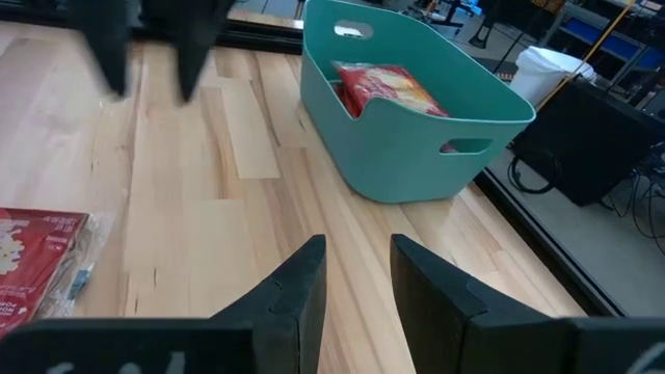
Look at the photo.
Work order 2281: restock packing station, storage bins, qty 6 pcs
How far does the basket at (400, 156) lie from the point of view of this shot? 30.2 cm
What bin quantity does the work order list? 6 pcs
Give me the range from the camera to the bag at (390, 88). 40.0 cm
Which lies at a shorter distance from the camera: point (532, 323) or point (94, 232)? Point (532, 323)
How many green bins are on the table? One
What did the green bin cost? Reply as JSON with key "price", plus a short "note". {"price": null, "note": "can't tell the price from the photo"}
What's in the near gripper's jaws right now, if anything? Nothing, they're empty
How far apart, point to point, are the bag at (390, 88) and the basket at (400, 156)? 13.3 cm
